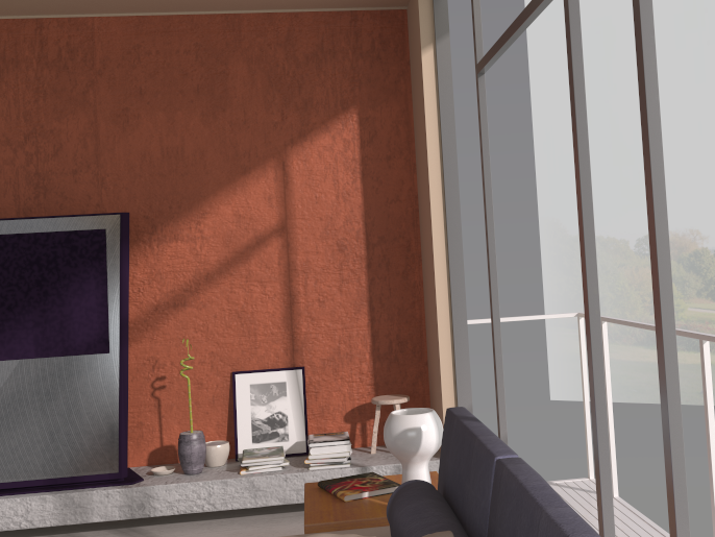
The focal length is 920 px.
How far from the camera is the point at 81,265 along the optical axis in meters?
5.59

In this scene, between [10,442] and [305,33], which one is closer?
[10,442]

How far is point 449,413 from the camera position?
122 inches

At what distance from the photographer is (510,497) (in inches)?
84.7

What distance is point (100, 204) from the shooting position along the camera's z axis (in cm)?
600

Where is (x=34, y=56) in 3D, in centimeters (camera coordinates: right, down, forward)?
(-204, -135, 597)

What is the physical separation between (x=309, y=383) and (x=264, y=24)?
7.74ft

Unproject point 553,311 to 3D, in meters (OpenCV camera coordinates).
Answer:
(5.00, 1.09, 23.30)

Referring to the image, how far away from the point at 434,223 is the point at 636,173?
17.6 m

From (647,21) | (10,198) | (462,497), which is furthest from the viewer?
(10,198)

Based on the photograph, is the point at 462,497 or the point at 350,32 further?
the point at 350,32

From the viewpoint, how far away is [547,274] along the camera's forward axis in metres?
23.4

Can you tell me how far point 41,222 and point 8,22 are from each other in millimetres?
1381

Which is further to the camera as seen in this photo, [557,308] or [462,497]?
[557,308]

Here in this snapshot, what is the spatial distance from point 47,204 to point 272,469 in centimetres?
219

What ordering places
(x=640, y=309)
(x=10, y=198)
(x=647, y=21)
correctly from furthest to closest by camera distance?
(x=640, y=309)
(x=10, y=198)
(x=647, y=21)

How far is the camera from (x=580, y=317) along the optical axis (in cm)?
558

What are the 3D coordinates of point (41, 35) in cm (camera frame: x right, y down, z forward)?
(-201, -148, 597)

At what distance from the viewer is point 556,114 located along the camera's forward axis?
23.0 meters

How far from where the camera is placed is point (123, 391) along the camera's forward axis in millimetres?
5573

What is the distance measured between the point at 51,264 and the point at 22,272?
168 millimetres

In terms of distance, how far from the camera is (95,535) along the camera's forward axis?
5524mm

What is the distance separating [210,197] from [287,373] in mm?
1239
